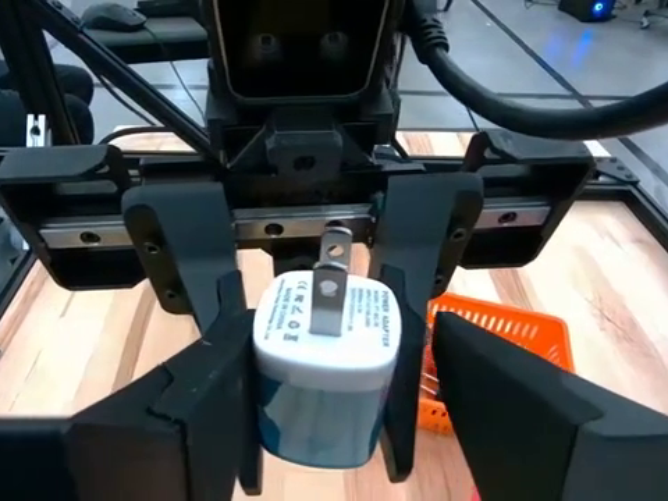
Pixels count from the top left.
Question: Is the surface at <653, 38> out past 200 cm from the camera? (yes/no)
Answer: yes

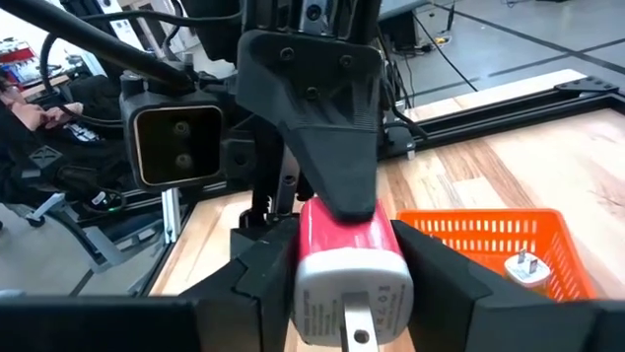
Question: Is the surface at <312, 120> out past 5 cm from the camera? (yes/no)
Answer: yes

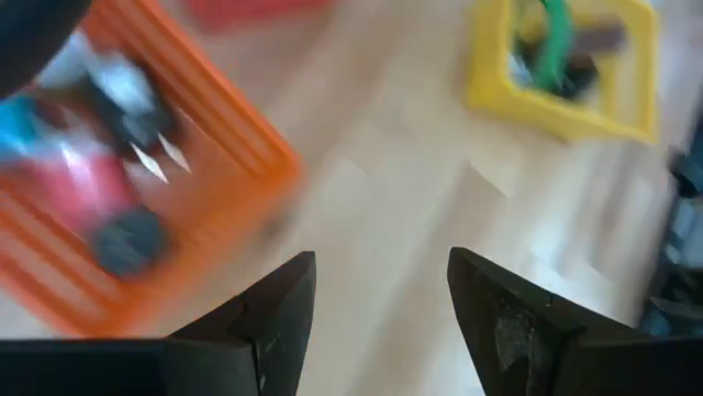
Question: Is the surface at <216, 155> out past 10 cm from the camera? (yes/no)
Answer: yes

